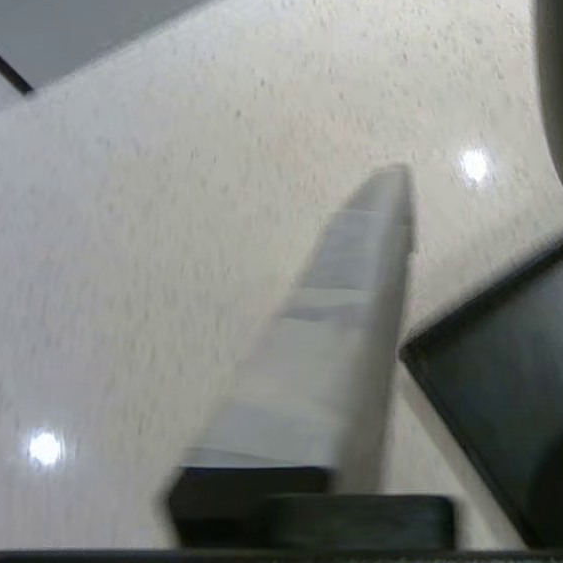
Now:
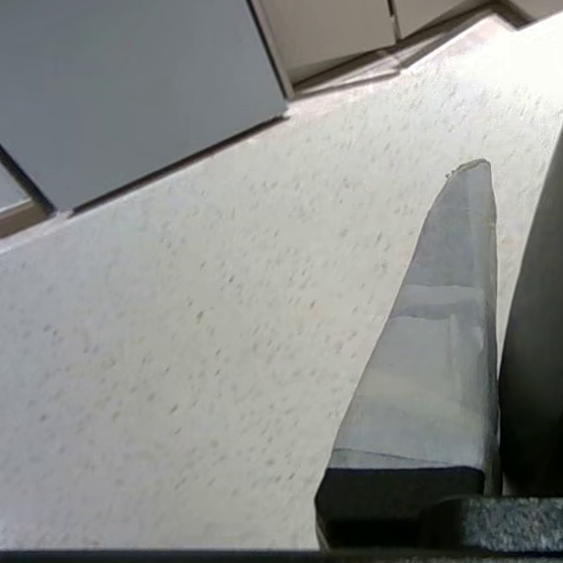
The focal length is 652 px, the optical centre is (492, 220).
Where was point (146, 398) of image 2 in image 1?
[199, 189]
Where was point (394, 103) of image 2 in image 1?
out of view
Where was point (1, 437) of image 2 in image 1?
[75, 234]
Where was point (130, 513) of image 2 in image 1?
[201, 275]
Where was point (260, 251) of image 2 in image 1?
[284, 60]
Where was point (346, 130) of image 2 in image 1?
out of view
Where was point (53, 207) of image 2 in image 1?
hidden
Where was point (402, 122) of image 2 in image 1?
out of view
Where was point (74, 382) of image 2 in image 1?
[131, 185]
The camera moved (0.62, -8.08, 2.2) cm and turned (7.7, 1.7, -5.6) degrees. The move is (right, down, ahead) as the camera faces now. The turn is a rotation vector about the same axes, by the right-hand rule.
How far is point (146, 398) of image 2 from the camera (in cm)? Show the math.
In image 1: (199, 189)
Lens distortion: small
Corrected for the turn = (199, 189) rotated by (-7.7, -1.7, 5.6) degrees = (176, 247)
Parallax in y = 247 - 398 = -151 px
Pixels from centre = 247 - 220 = 27 px
Depth = (focal length × move down - pixels from centre × move ahead) / parallax = (652 × (-8.08) - 27 × 2.2) / (-151) = (-5268.16 - 59.4) / (-151) = -5327.56 / (-151) = 35.3 cm
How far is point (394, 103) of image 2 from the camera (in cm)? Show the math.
In image 1: out of view, so can't triangulate
Estimated depth ≈ 50.0 cm
